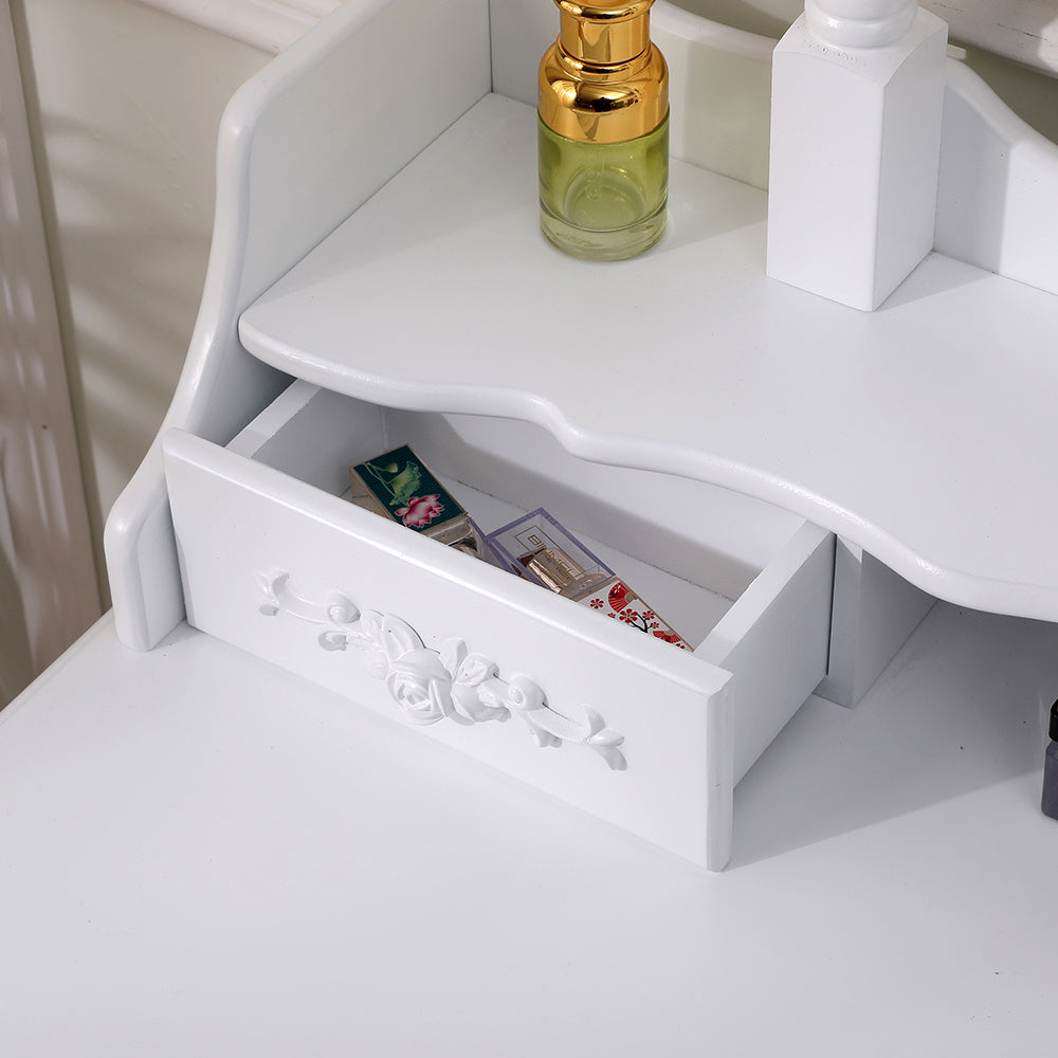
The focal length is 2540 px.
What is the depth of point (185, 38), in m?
1.20
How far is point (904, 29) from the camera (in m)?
0.89
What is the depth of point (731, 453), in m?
0.89
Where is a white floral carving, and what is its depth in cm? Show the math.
Pixel: (437, 671)
Endpoints: (259, 588), (624, 760)
Size in the image = sqrt((624 - 259)^2 + (760 - 588)^2) = 403 px
Physical size: about 14.5 cm
Distance from the camera = focal length * physical size / size in the image = 2540 * 14.5 / 403 = 91.4 cm
